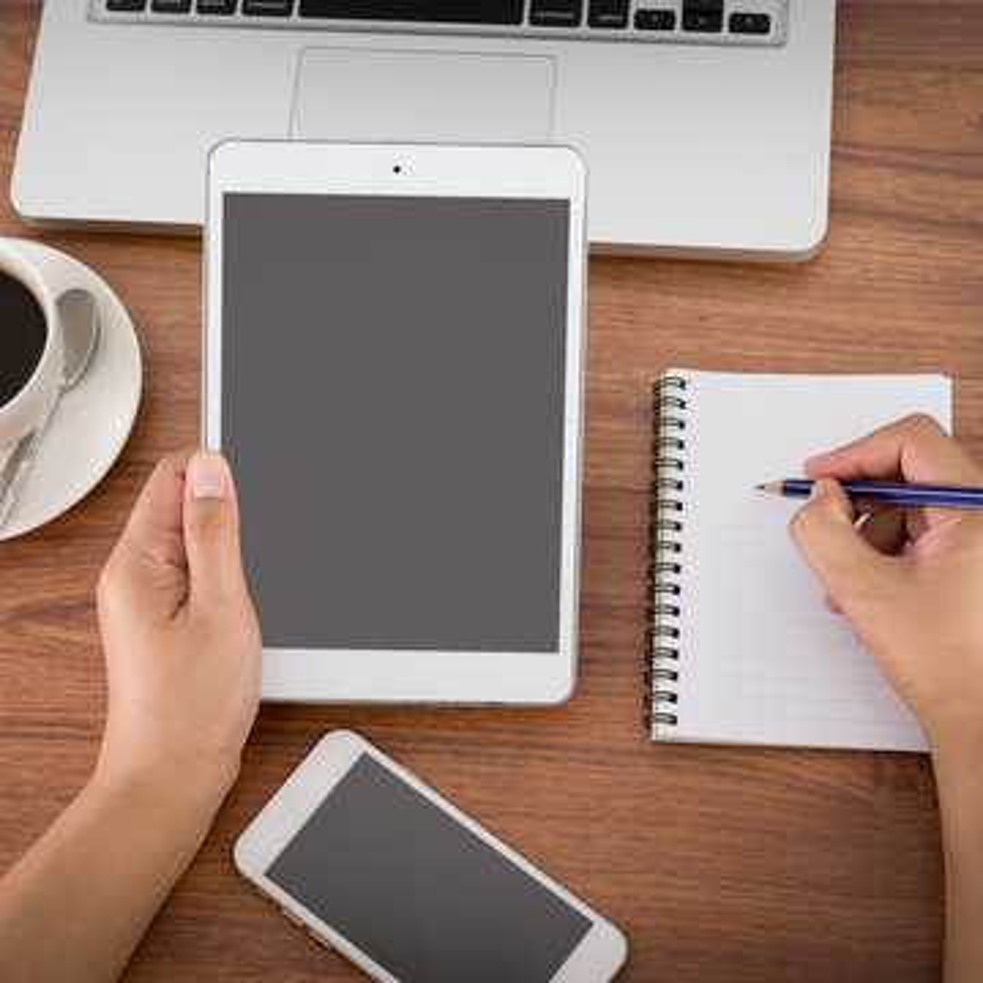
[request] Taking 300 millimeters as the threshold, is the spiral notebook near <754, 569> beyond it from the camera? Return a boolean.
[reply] true
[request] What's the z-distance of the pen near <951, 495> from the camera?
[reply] 698 millimeters
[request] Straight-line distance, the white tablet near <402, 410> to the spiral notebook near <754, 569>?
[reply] 147 millimeters
